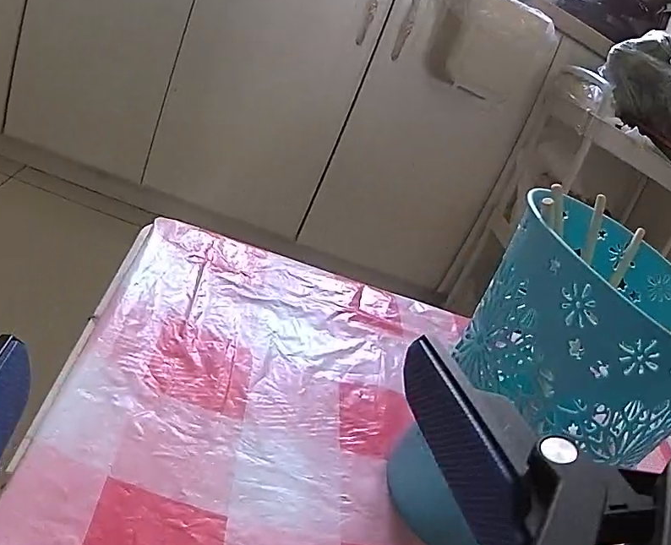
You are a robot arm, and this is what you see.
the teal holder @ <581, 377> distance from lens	177 millimeters.
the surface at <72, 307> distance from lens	821 millimeters.
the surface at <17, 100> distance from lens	959 millimeters.
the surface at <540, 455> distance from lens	80 millimeters.
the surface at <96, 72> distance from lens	945 millimeters.
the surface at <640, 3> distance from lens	1109 millimeters.
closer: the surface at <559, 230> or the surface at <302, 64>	The surface at <559, 230>.
